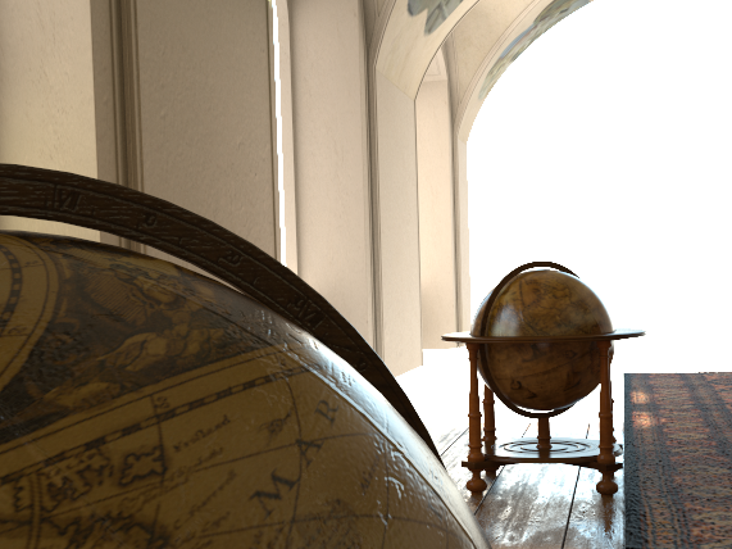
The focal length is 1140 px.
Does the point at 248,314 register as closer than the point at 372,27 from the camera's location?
Yes

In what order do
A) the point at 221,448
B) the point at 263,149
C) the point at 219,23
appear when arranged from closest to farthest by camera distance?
the point at 221,448
the point at 219,23
the point at 263,149

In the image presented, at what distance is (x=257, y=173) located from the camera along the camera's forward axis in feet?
33.2

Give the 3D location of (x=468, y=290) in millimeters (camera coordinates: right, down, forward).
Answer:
(2133, 347, 24122)

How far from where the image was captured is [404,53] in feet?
54.7

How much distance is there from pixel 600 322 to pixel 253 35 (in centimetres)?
459

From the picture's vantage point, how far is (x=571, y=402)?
723 centimetres

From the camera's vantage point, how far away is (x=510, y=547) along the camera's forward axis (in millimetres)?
5666

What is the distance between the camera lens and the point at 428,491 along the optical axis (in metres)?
0.78

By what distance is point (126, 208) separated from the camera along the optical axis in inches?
37.5

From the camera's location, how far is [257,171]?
10.1 meters

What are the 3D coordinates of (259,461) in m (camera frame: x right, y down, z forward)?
(-0.06, 0.11, 0.66)

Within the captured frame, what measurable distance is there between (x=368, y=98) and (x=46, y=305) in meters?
14.8

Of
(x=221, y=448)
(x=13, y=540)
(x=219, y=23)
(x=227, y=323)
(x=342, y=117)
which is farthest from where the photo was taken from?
(x=342, y=117)

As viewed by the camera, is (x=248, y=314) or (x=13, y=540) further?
(x=248, y=314)

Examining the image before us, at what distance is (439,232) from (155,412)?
22022 mm

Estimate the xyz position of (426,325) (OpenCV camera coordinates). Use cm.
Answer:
(118, 101, 2265)

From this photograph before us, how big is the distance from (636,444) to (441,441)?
1.56 metres

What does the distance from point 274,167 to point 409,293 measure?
22.9 ft

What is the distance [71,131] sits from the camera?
721cm

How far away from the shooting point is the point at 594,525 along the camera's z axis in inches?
242

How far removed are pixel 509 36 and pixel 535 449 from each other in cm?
1607

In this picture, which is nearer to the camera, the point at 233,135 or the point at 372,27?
the point at 233,135
